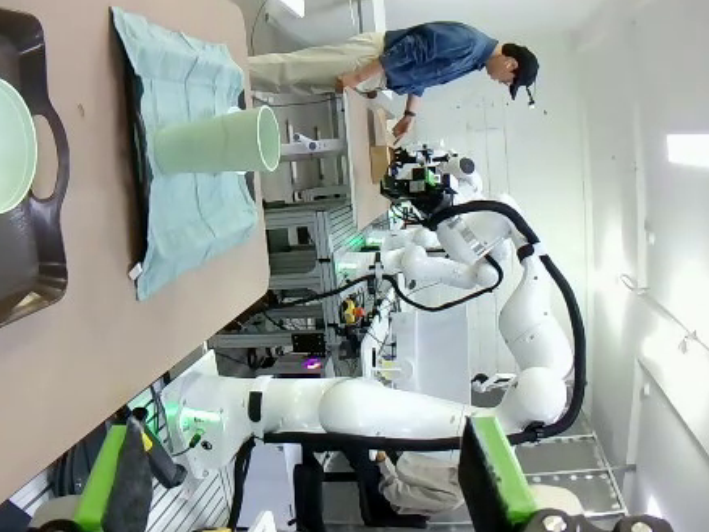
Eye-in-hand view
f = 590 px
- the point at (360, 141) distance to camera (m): 2.63
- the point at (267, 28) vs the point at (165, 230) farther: point at (267, 28)
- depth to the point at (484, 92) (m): 4.85
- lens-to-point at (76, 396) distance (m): 0.58
